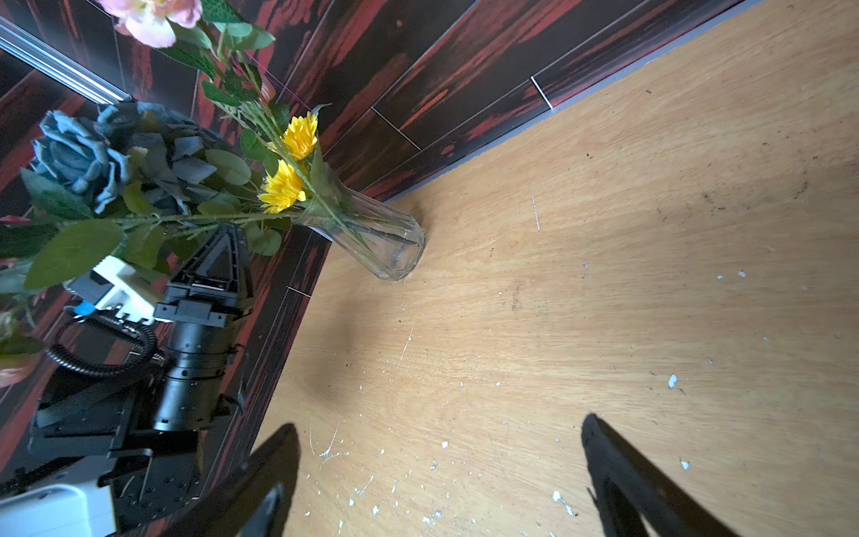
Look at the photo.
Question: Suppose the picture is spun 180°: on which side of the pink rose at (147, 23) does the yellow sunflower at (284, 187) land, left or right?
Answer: left

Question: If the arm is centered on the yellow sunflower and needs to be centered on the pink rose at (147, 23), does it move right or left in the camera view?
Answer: left

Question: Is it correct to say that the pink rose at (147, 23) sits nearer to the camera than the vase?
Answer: yes

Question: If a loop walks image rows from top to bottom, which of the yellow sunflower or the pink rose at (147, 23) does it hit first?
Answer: the pink rose

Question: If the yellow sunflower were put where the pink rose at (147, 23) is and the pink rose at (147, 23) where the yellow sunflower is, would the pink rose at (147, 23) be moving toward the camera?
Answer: no

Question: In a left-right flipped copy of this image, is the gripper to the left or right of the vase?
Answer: left

